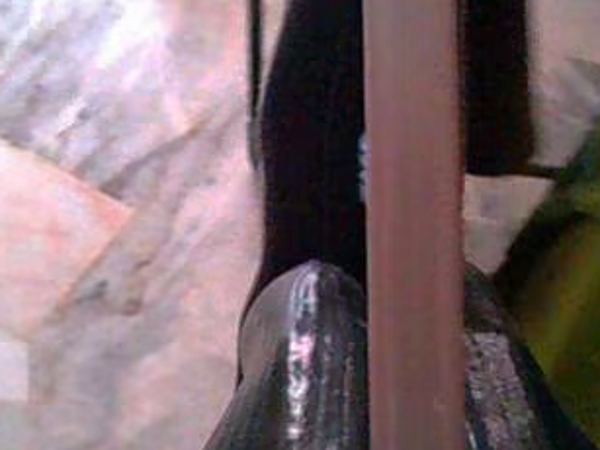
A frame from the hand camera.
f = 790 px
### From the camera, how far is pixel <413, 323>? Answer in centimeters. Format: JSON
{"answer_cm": 6.0}

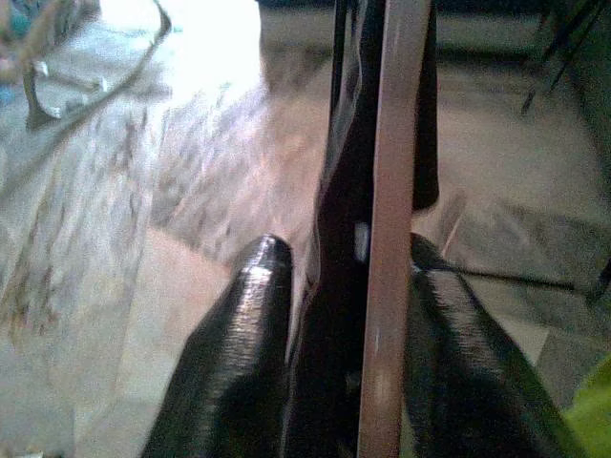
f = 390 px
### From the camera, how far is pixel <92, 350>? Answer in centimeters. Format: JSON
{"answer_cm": 78.1}

